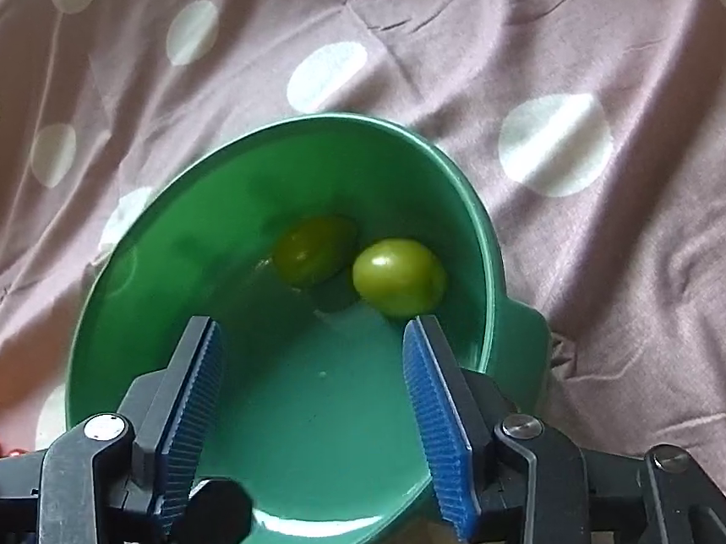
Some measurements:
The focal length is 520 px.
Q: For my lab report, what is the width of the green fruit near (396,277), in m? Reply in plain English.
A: In reality, the green fruit near (396,277) is 0.043 m wide.
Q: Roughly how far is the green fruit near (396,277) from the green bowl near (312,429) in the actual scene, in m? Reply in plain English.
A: The 3D distance between the green fruit near (396,277) and the green bowl near (312,429) comes to 0.086 m.
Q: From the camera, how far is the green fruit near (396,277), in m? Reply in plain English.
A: The camera sees the green fruit near (396,277) at a depth of 0.228 m.
